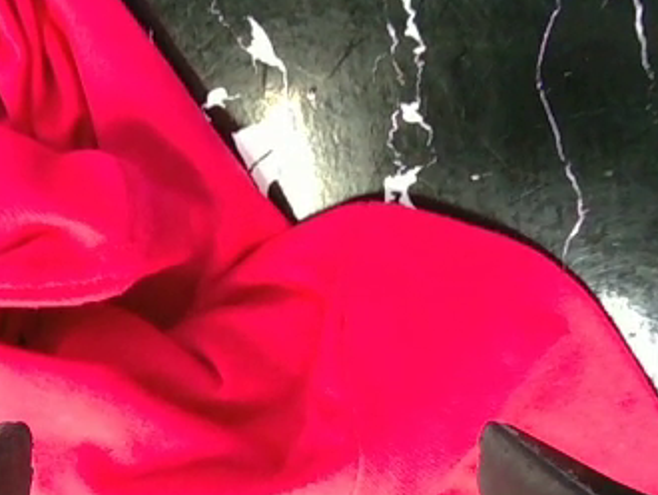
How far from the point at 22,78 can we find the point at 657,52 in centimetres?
16.4

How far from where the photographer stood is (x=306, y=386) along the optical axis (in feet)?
0.643

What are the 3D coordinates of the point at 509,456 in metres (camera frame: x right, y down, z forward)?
(0.031, 0.036, 0.133)

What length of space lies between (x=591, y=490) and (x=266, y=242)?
140 millimetres

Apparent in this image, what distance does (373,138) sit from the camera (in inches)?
8.68

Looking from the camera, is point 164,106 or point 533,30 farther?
point 164,106

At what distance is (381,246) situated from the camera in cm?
22.0

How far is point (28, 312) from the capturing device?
8.20 inches

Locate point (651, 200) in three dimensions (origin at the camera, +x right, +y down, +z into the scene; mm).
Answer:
(80, -11, 204)

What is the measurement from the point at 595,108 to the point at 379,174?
0.057 m

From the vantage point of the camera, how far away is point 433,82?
21.2 cm

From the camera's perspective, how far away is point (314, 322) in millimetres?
210

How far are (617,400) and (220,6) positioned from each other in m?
0.154

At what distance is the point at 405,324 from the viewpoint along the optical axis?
0.201 meters

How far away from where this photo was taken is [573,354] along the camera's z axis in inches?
8.38

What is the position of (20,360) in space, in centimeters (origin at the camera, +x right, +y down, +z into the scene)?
(-8.0, 2.9, 19.6)

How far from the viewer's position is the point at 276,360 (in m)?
0.206

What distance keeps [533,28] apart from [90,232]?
11.9 centimetres

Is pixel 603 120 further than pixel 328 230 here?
No
